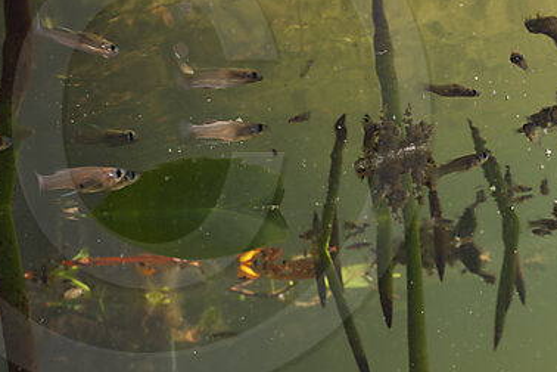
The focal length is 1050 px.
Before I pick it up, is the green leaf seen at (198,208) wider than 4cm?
yes

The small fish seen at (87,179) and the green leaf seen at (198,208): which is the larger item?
the green leaf

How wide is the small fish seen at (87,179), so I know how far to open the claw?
roughly 1.1cm

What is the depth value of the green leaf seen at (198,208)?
roughly 53.2cm

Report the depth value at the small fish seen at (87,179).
roughly 52.8cm

